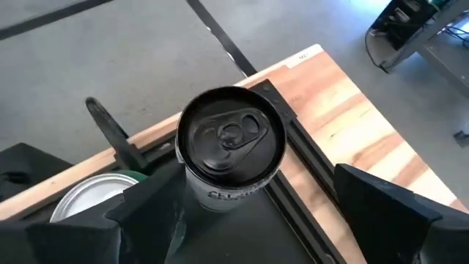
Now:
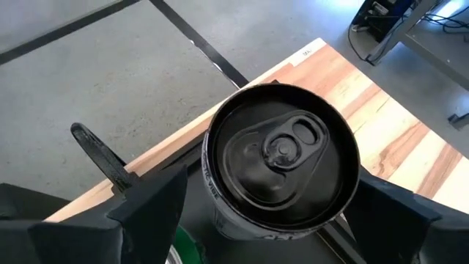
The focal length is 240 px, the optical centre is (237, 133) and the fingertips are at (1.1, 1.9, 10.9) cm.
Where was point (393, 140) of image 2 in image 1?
[368, 145]
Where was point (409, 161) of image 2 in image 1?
[378, 166]
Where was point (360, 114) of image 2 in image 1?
[344, 117]
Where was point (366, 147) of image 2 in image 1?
[342, 148]
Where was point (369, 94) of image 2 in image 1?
[354, 102]
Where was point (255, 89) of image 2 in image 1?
[221, 89]
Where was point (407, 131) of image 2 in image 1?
[382, 139]
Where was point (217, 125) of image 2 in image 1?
[189, 112]
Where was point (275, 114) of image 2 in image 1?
[233, 109]
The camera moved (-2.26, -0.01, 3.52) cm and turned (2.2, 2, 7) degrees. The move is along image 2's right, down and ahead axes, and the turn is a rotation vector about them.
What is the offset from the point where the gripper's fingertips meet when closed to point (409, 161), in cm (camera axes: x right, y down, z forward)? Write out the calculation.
Match in image 1: (378, 166)
Lens distortion: small
Corrected for the turn = (378, 166) rotated by (-2.2, -2, -7) degrees = (371, 158)
Shift in x = 371 - 409 = -38 px
Pixels from centre = 371 - 237 = 134 px
Depth = (focal length * move right - pixels from centre * move ahead) / shift = (240 * (-2.26) - 134 * 3.52) / (-38) = (-542.4 - 471.68) / (-38) = -1014.08 / (-38) = 26.7 cm
Right of the camera ~ 19.4 cm
Down from the camera ~ 3.1 cm
Offset = (right, down, depth) - fingertips = (19.4, 3.1, 26.7) - (1.1, 1.9, 10.9) = (18.3, 1.2, 15.8) cm
Between the fingers? no
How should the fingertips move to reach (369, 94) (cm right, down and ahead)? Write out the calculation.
Match in image 1: (354, 102)
Lens distortion: small
Corrected for the turn = (354, 102) rotated by (-2.2, -2, -7) degrees = (339, 99)
Shift in x = 339 - 369 = -30 px
Pixels from centre = 339 - 237 = 102 px
Depth = (focal length * move right - pixels from centre * move ahead) / shift = (240 * (-2.26) - 102 * 3.52) / (-30) = (-542.4 - 359.04) / (-30) = -901.44 / (-30) = 30.0 cm
Right of the camera ~ 16.8 cm
Down from the camera ~ -4.9 cm
Offset = (right, down, depth) - fingertips = (16.8, -4.9, 30.0) - (1.1, 1.9, 10.9) = (15.7, -6.8, 19.1) cm
Between the fingers? no
